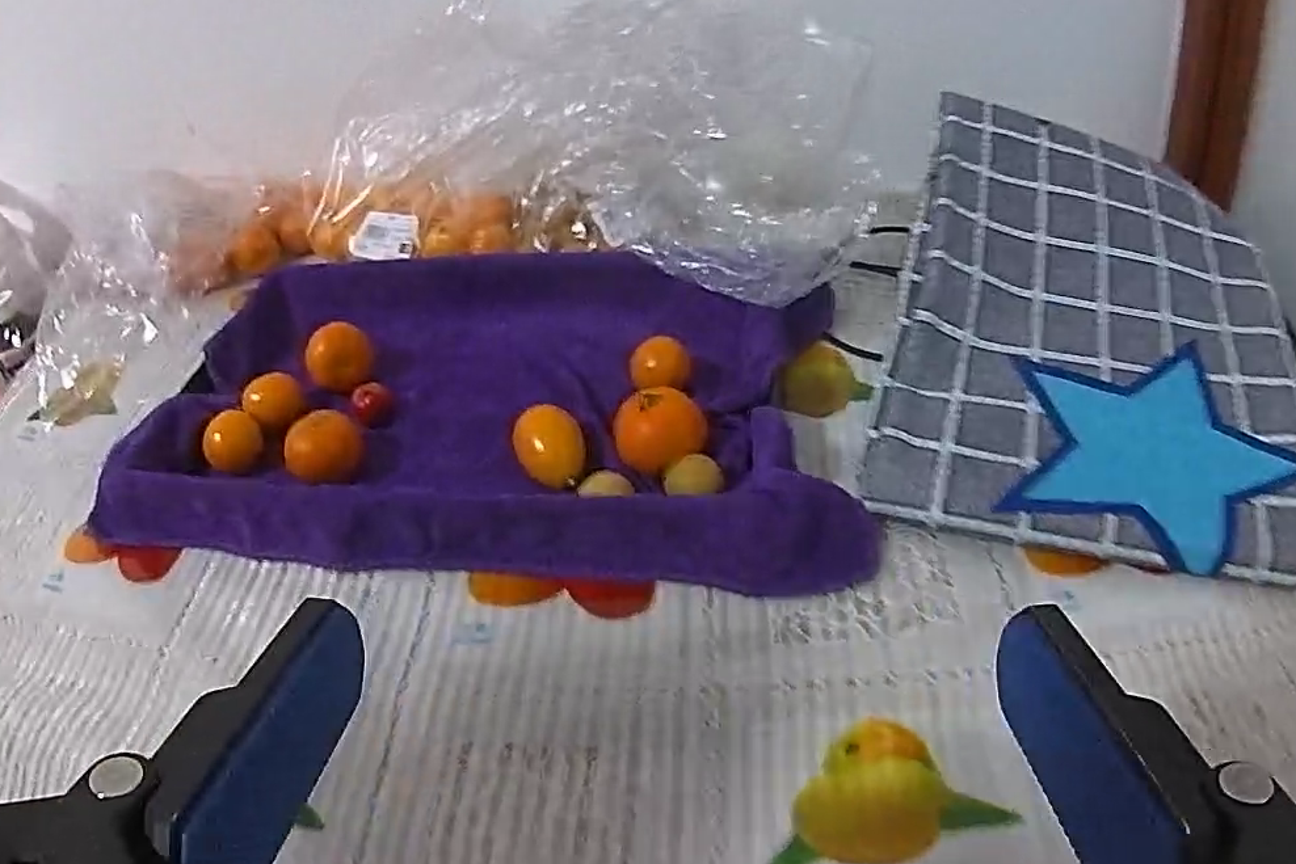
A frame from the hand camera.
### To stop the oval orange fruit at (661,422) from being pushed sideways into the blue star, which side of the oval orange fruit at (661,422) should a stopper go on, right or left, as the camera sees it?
right

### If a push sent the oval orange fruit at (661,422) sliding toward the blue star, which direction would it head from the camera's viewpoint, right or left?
right

